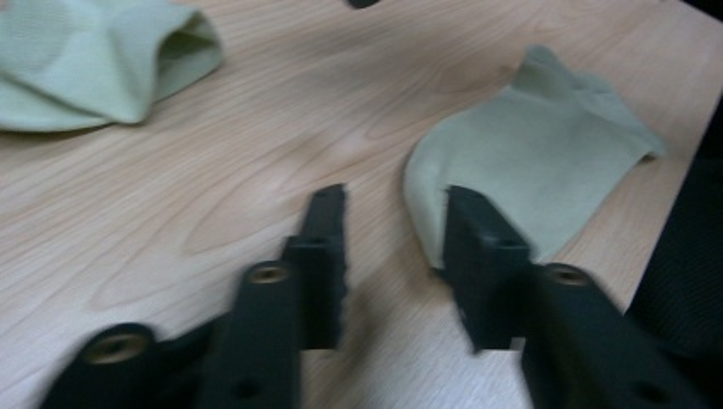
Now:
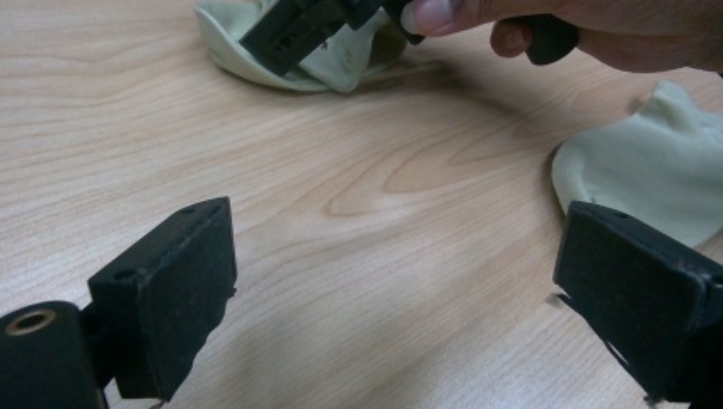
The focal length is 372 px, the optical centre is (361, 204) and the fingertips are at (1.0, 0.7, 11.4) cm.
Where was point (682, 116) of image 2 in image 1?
[552, 82]
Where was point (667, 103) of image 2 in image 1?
[536, 69]
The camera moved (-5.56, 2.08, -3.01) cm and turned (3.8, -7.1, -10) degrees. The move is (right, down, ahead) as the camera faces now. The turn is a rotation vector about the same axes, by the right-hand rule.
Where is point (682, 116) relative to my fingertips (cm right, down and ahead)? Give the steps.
Match in image 1: (552, 82)
Lens distortion: small
With the camera's turn undone = (552, 82) rotated by (-3.8, 7.1, 10) degrees = (628, 141)
Shift in x = 628 - 682 = -54 px
Pixels from centre = 628 - 361 = 267 px
Depth = (focal length * move right - pixels from centre * move ahead) / shift = (372 * (-5.56) - 267 * (-3.01)) / (-54) = (-2068.32 - (-803.67)) / (-54) = -1264.65 / (-54) = 23.4 cm
Right of the camera: about 20.5 cm
Down from the camera: about -5.7 cm
From the fingertips = (right, down, depth) - fingertips = (20.5, -5.7, 23.4) - (1.0, 0.7, 11.4) = (19.5, -6.4, 12.0) cm
If I closed now, would that point be between the fingertips? no
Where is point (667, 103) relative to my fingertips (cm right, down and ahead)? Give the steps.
Match in image 1: (536, 69)
Lens distortion: small
With the camera's turn undone = (536, 69) rotated by (-3.8, 7.1, 10) degrees = (612, 125)
Shift in x = 612 - 667 = -55 px
Pixels from centre = 612 - 361 = 251 px
Depth = (focal length * move right - pixels from centre * move ahead) / shift = (372 * (-5.56) - 251 * (-3.01)) / (-55) = (-2068.32 - (-755.51)) / (-55) = -1312.81 / (-55) = 23.9 cm
Right of the camera: about 19.9 cm
Down from the camera: about -6.6 cm
From the fingertips = (right, down, depth) - fingertips = (19.9, -6.6, 23.9) - (1.0, 0.7, 11.4) = (18.9, -7.3, 12.5) cm
If I closed now, would that point be between the fingertips? no
